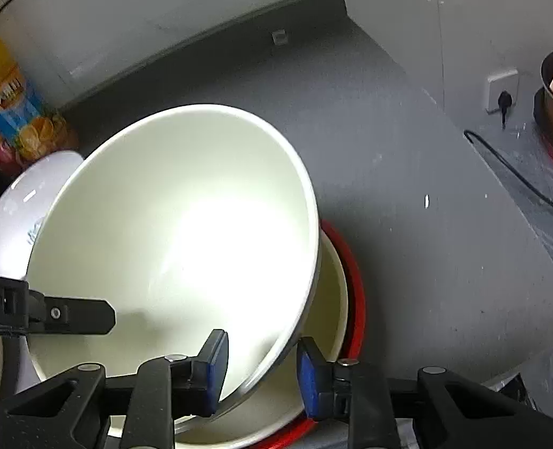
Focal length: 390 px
what is distance of the spot at pixel (441, 205) to the camera
Answer in inches. A rough figure will do. Digits only.
=> 11
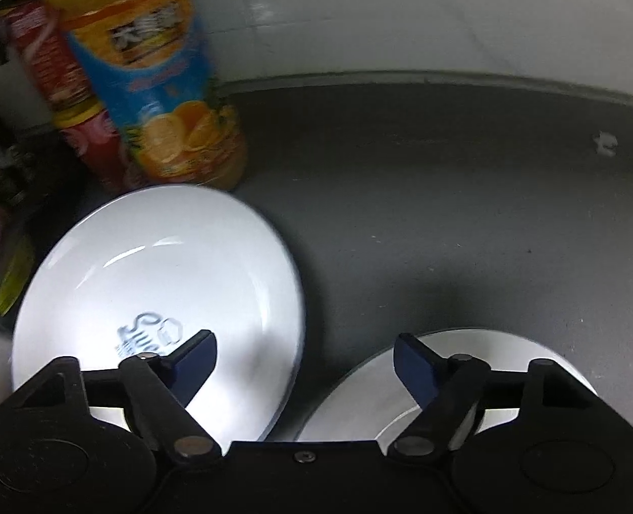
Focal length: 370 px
what is distance of the spot at pixel (532, 333) to the camera
Answer in inches. A rough figure will do. Digits only.
=> 8
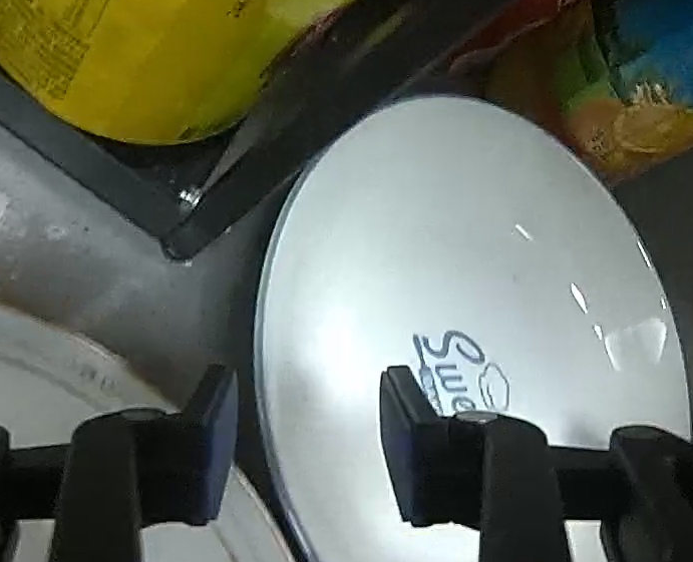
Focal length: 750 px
what is distance of the spot at pixel (547, 322) to the camera
Answer in inches. A rough figure will do. Digits only.
=> 12
